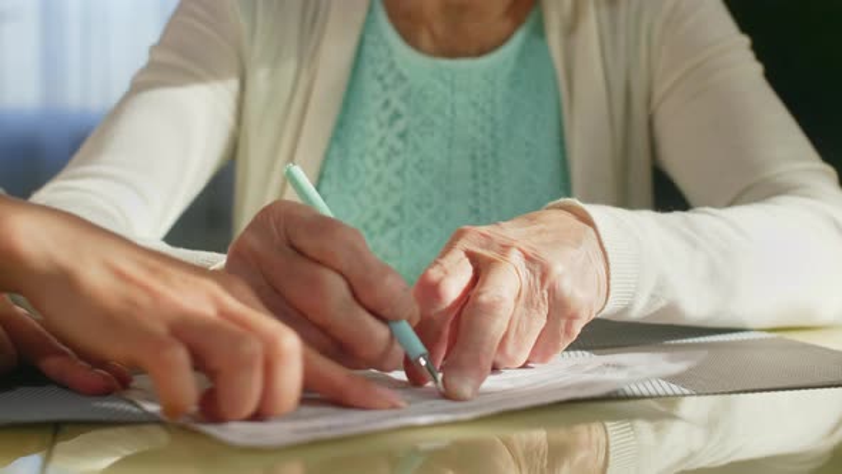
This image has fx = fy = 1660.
**Question:** Is the gap between the camera and point (217, 347) smaller than 150 centimetres? Yes or no?
**Answer:** Yes.

**Question:** Camera distance of the white paper document at pixel (437, 407)? (Unit: centimeters) No need to be exact.
**Answer:** 79 centimetres.

**Question:** distance from camera to the light blue pen at pixel (396, 326)? (Unit: centimeters) No need to be exact.
**Answer:** 85 centimetres.

**Question:** I want to know how far point (690, 243) is from the camera. (Unit: centimeters) No need to be exact.
**Answer:** 108 centimetres.

**Question:** depth from camera for point (515, 264)
(Unit: centimeters) No need to be exact.
**Answer:** 92 centimetres.

